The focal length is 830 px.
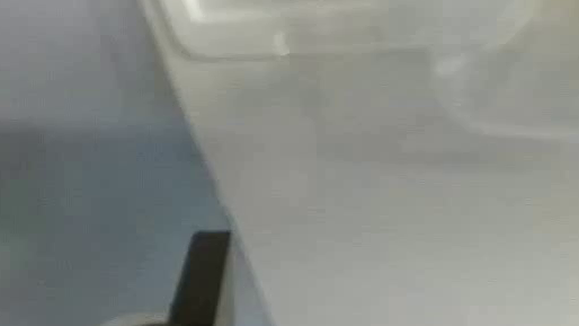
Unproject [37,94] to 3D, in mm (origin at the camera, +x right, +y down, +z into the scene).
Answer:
(-120, -33, 396)

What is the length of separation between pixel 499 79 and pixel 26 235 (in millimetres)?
230

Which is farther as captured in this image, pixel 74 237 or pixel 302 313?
pixel 302 313

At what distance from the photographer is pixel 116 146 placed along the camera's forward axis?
0.442 m

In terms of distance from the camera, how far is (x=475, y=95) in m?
0.333

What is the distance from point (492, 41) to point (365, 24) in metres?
0.070

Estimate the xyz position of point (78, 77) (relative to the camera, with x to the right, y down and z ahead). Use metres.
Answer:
(-0.106, -0.043, 0.417)

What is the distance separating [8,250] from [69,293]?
45 mm

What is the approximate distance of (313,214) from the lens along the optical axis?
49.3 centimetres

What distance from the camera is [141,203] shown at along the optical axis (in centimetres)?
46.2

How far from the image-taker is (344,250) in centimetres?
49.9

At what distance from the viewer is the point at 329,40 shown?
404mm

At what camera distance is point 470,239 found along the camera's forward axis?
452 millimetres

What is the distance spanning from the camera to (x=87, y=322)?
0.432 m

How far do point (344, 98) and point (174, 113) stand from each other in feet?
0.354

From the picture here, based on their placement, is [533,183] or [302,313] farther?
[302,313]

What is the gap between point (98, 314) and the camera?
1.436 ft

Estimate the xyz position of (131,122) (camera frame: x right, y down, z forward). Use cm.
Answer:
(-8.6, -2.2, 45.2)

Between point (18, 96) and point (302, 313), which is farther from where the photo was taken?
point (302, 313)

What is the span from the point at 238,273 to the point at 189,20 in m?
0.191

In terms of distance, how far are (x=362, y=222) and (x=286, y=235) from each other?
2.19 inches
